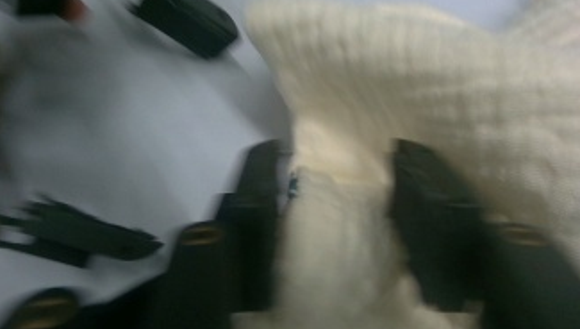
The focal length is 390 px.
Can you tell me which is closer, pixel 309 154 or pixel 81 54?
pixel 309 154

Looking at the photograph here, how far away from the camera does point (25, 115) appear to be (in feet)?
0.558

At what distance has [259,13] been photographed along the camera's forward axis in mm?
119

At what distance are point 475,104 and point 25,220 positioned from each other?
0.123 metres

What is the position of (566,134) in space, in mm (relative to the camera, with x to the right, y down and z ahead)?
(66, -7, 89)

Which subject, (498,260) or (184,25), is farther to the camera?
(184,25)

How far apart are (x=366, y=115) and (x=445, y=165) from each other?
0.033m

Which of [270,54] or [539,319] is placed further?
[270,54]

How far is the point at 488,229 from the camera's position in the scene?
0.230ft

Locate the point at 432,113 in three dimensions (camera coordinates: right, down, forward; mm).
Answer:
(38, -14, 101)

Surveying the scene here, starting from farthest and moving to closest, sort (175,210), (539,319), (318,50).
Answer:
(175,210), (318,50), (539,319)

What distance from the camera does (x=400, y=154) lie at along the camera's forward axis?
0.095 metres

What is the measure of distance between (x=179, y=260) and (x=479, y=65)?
0.085 metres

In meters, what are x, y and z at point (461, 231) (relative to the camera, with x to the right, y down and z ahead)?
(0.032, 0.013, 0.072)

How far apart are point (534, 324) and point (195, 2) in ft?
0.489

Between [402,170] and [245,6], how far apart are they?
0.131 metres

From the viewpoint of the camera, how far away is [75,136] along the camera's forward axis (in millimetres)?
164

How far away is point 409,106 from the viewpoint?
0.346 feet

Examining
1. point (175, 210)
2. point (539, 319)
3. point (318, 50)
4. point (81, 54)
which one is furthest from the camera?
point (81, 54)

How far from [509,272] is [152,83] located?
15.5cm

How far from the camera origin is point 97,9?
190 mm

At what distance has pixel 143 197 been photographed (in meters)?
0.151

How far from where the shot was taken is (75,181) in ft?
0.513
